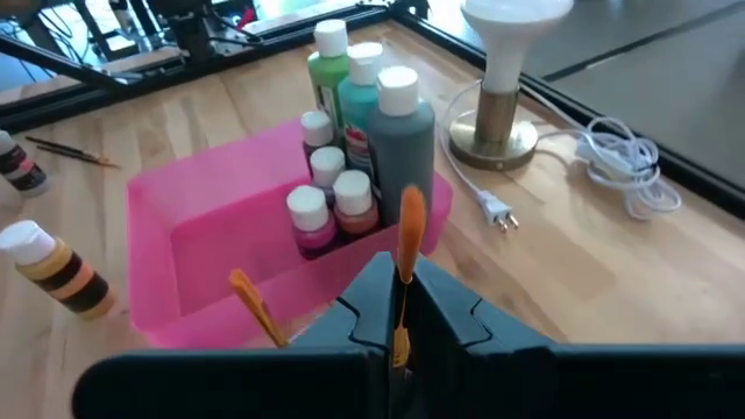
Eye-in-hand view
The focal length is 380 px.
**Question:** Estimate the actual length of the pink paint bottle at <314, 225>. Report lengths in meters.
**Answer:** Approx. 0.055 metres

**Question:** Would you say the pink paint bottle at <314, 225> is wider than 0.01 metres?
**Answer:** Yes

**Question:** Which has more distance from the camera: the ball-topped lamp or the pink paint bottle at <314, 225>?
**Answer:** The ball-topped lamp

